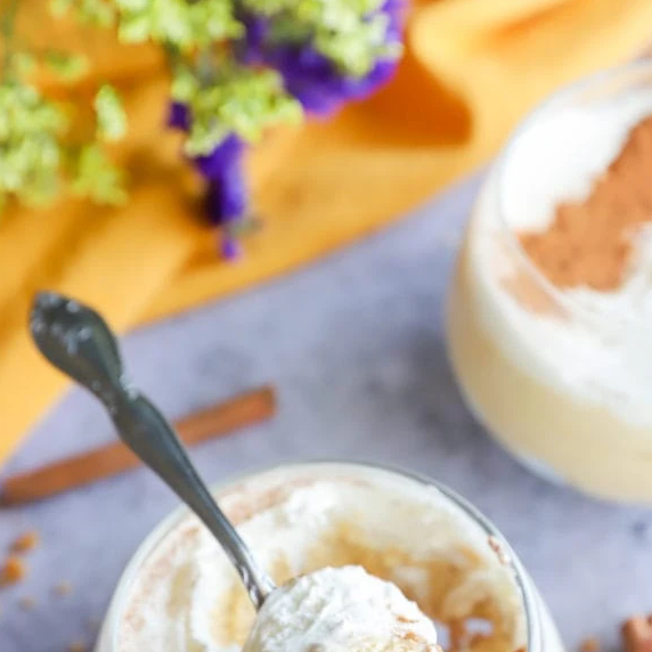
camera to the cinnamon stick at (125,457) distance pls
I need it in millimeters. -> 468 mm.
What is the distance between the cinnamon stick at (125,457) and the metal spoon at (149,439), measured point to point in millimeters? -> 70 mm.
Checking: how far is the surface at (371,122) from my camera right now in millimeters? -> 530 mm.
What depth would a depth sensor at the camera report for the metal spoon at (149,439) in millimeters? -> 399 mm.
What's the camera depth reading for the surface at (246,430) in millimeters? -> 482 mm.
